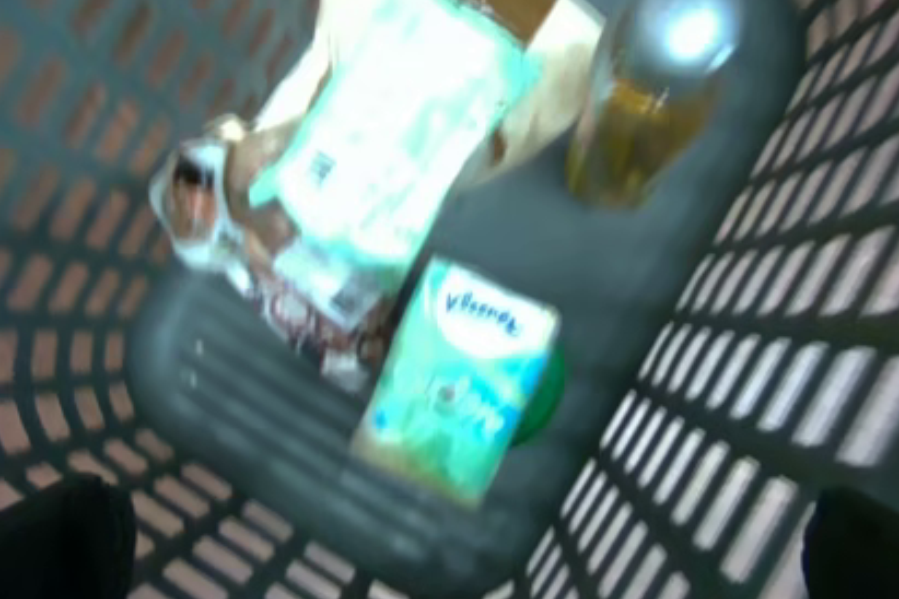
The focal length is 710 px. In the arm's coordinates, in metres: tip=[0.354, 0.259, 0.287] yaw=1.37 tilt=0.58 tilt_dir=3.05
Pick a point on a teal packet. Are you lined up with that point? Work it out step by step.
Teal packet: pixel (475, 335)
Going straight down, the gripper lands at: (488, 417)
Offset right in the picture: about -0.004 m
Offset up in the picture: about 0.027 m
Picture right, in the arm's axes = (cos(yaw), sin(yaw)) = (cos(1.37), sin(1.37)) = (0.199, 0.980)
Picture up, in the arm's axes = (-sin(yaw), cos(yaw)) = (-0.980, 0.199)
Move = offset right * picture right + offset up * picture up = -0.004 * (0.199, 0.980) + 0.027 * (-0.980, 0.199) = (-0.027, 0.001) m
Goal = tip + move = (0.354, 0.259) + (-0.027, 0.001) = (0.327, 0.260) m
Length of the move = sqrt((-0.027)^2 + 0.001^2) = 0.027 m
Lined up (within 0.02 m)? 0.027 >= 0.02, so no
